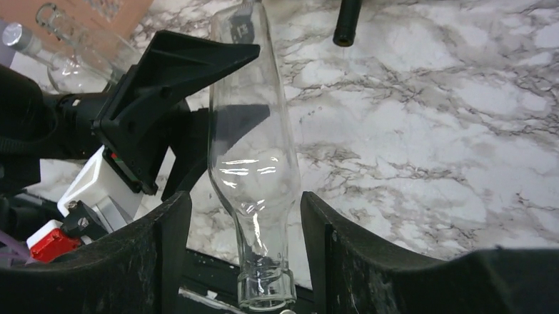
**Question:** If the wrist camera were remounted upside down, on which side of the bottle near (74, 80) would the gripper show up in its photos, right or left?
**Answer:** left

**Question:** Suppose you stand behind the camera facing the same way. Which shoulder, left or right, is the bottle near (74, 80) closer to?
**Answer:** left

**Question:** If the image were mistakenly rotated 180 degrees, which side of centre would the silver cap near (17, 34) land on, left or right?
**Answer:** right

